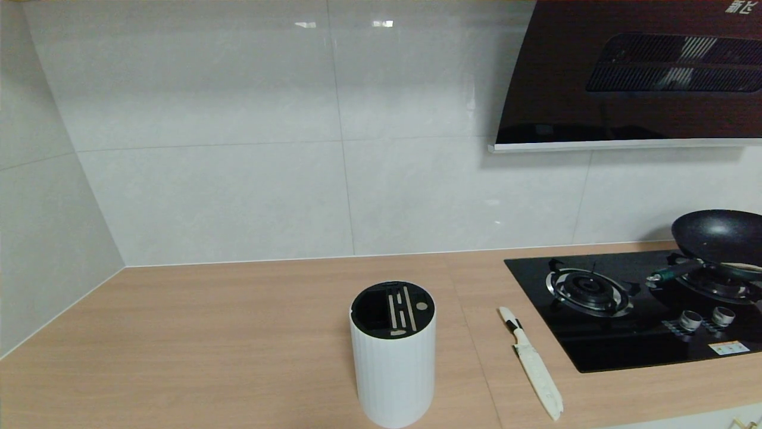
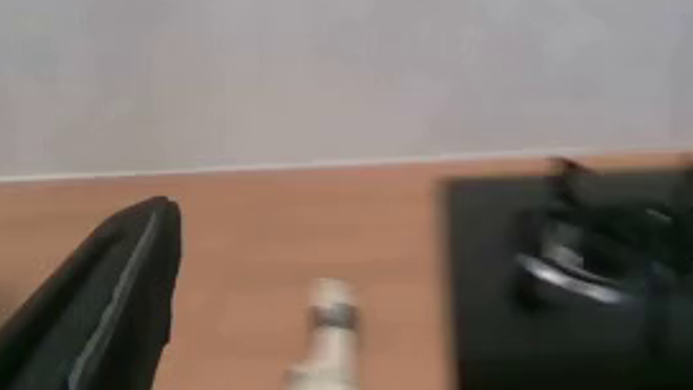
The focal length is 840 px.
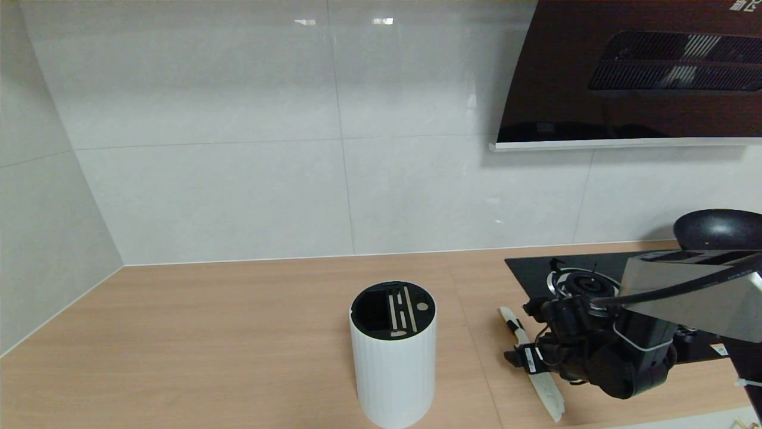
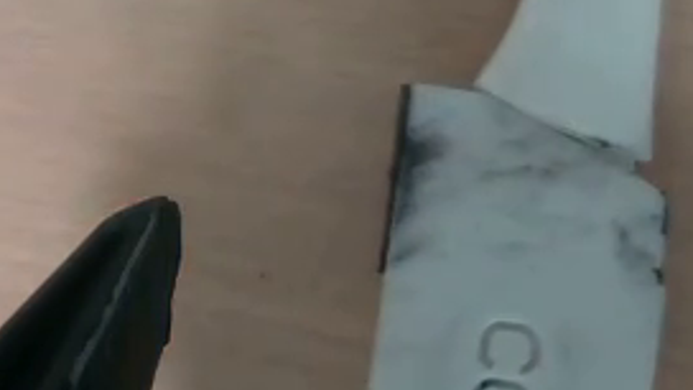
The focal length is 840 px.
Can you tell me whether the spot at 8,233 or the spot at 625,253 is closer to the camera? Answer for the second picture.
The spot at 625,253, I think.
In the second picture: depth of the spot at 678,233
26 inches.
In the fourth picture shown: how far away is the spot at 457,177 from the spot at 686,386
Around 2 inches, point to point.
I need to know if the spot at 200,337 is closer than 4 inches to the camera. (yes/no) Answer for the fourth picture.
no
